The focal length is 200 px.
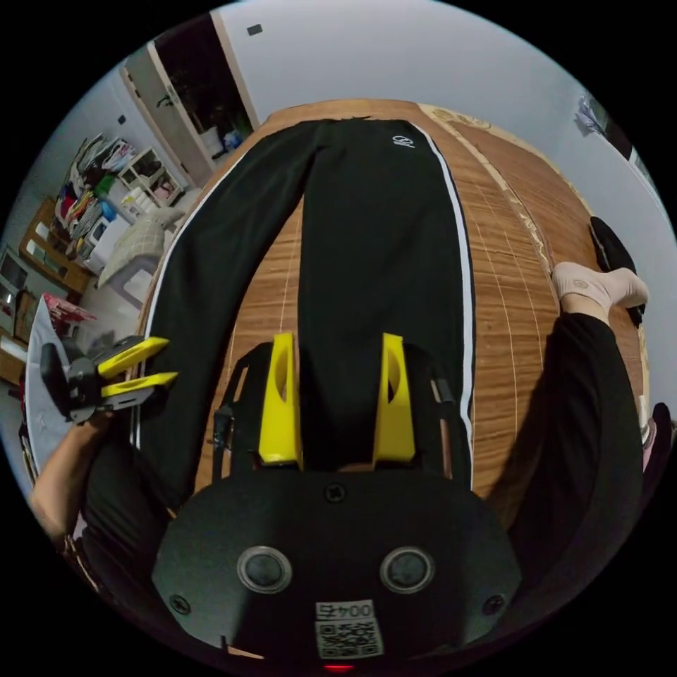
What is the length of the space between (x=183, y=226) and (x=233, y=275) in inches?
11.10

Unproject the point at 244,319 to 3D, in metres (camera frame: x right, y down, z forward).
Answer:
(-0.149, -0.040, 0.286)

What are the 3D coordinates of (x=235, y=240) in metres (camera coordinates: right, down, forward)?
(-0.197, -0.196, 0.310)

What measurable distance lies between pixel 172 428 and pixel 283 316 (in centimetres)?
26.2

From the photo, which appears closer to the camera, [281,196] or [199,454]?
[199,454]

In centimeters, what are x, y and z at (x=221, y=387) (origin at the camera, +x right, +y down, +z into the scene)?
(-17.8, 6.5, 26.2)

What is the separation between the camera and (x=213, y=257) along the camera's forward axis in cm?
31.0

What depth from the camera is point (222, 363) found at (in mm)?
272

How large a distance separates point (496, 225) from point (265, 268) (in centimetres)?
47.6

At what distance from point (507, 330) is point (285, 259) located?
0.379 meters

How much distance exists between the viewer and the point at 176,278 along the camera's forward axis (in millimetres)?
303

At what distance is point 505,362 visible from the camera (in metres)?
0.234

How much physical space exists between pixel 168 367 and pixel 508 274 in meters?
0.625

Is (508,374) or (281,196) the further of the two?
(281,196)

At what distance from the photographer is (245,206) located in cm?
32.6

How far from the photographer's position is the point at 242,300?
0.969ft

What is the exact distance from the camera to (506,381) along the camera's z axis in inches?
8.96

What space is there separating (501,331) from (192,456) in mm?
523

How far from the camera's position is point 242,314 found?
0.289m

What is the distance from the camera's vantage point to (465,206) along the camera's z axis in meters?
0.311
